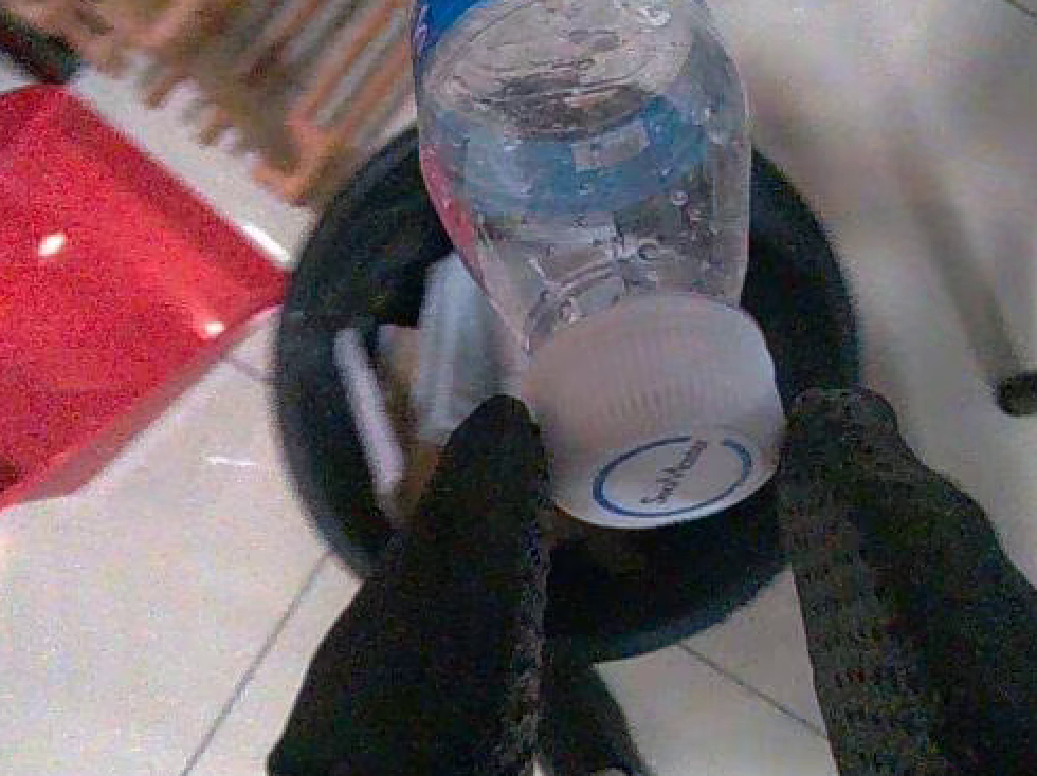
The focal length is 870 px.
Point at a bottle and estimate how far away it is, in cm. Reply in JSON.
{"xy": [585, 153], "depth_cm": 11.8}
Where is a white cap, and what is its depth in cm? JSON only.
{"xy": [652, 396], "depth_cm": 9.4}
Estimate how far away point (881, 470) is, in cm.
7.8
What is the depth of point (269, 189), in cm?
60.2
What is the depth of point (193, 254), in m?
0.599
